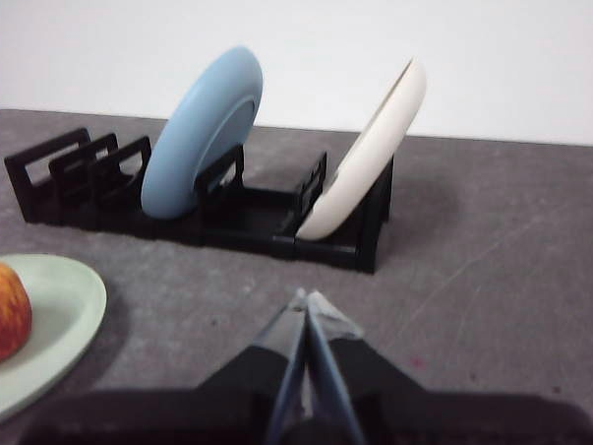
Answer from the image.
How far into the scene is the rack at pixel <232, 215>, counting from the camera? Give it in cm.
Approx. 51.1cm.
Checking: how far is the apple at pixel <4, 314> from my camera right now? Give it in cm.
Approx. 30.7cm.
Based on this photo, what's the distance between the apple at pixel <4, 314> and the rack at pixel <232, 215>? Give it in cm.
Approx. 24.9cm.
